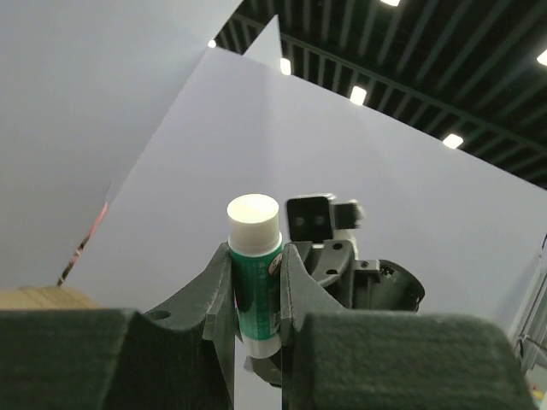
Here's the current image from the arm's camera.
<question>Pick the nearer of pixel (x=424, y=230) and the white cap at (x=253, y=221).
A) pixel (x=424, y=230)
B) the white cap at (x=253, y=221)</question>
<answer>B</answer>
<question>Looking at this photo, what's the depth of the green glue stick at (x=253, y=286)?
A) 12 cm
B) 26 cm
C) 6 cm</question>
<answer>A</answer>
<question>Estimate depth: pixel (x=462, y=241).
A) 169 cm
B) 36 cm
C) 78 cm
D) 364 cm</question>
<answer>C</answer>
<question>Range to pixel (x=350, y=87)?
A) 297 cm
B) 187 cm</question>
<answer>A</answer>
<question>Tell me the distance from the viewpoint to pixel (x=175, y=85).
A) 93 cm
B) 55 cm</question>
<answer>A</answer>
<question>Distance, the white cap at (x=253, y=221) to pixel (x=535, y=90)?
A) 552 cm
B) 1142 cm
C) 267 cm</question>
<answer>C</answer>
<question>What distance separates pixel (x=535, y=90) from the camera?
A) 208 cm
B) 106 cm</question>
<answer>A</answer>
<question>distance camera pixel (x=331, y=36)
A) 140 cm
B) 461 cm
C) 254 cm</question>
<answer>C</answer>
